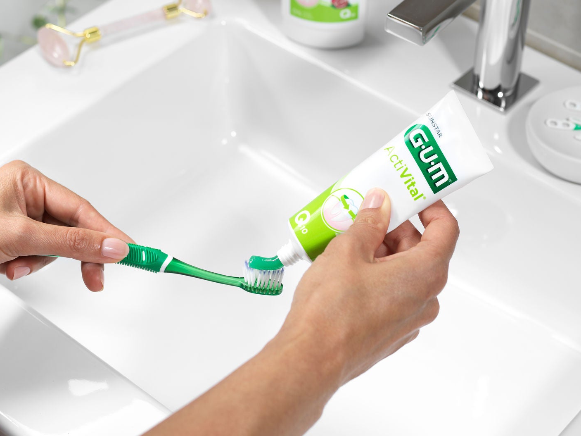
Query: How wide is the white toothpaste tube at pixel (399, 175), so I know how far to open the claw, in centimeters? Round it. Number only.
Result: 5
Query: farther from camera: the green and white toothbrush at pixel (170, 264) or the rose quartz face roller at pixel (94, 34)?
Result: rose quartz face roller
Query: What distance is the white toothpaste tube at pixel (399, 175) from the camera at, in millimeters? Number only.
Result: 816
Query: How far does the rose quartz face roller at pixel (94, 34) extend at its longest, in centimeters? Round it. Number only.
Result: 15
